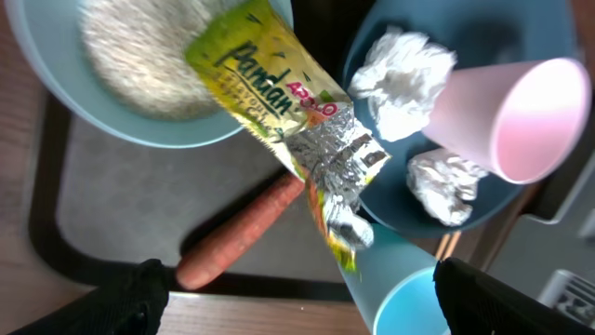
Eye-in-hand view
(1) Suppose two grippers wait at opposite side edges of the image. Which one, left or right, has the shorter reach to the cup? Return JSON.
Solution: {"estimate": "right"}
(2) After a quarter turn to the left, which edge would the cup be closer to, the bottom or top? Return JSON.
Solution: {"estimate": "top"}
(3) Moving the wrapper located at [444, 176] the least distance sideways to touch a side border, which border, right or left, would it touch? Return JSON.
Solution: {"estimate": "right"}
